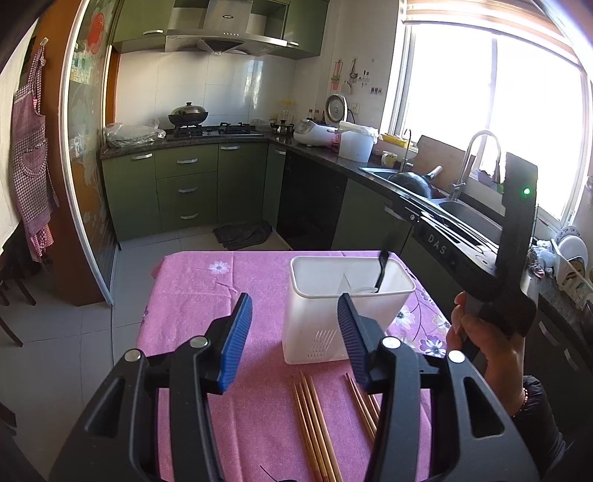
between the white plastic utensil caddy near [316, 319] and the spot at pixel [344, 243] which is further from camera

The spot at pixel [344, 243].

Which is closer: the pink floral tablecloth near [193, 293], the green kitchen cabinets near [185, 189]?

The pink floral tablecloth.

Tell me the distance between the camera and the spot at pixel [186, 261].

Approx. 457 mm.

